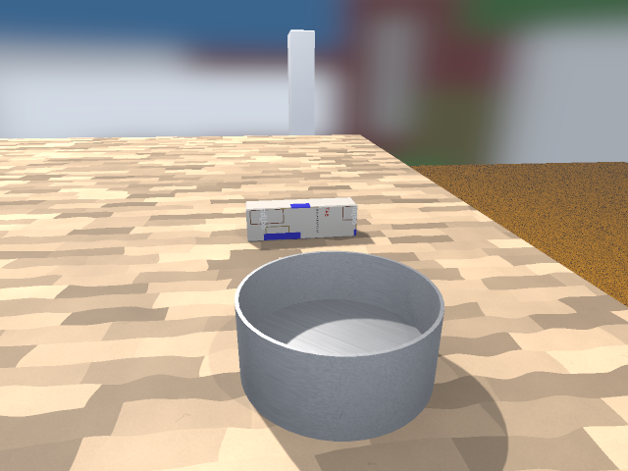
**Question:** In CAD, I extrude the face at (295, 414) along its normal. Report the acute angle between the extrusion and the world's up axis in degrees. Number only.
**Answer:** 90

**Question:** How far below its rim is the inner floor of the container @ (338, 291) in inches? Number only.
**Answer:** 1.1

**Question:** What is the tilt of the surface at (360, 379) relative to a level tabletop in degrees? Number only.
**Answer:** 90

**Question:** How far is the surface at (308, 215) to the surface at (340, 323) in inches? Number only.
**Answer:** 5.1

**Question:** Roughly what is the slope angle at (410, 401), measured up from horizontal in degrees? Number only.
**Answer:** 90

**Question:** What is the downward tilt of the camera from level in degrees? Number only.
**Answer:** 21

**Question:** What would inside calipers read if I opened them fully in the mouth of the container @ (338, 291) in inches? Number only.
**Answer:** 3.1

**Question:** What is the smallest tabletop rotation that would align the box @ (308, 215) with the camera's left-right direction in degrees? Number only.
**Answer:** 9

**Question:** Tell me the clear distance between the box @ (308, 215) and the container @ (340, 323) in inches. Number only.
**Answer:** 4.1

